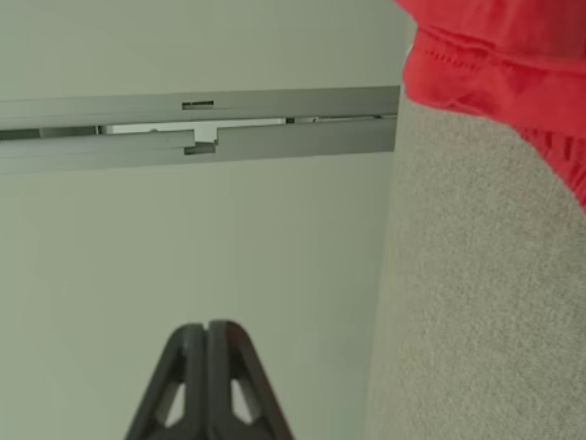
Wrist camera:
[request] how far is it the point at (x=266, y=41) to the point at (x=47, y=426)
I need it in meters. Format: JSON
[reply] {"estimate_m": 0.513}
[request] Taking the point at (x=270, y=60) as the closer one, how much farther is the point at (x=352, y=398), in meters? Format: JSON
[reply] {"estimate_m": 0.159}
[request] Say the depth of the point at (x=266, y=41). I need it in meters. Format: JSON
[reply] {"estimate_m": 0.644}
